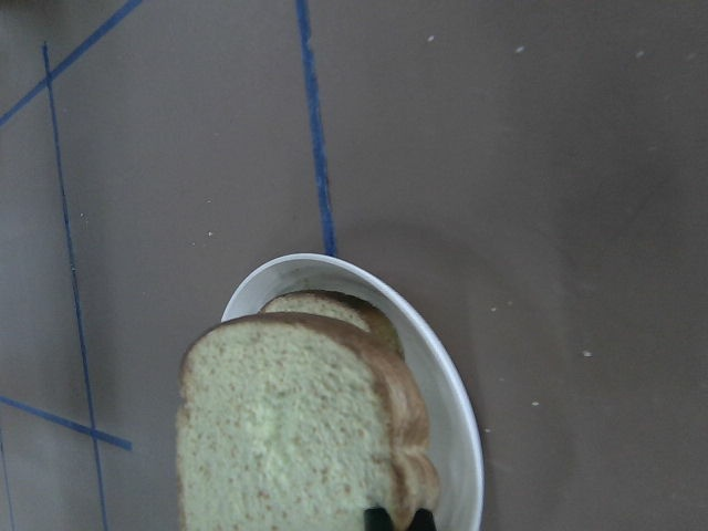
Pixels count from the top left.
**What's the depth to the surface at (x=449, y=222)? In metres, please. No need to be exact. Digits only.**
0.26

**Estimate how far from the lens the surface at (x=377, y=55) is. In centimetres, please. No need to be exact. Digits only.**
27

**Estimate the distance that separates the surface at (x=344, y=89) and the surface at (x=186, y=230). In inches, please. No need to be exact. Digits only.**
8

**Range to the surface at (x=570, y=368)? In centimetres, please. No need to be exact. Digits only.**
22

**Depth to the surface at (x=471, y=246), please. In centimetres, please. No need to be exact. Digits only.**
25

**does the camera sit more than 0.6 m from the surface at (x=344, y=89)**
nope

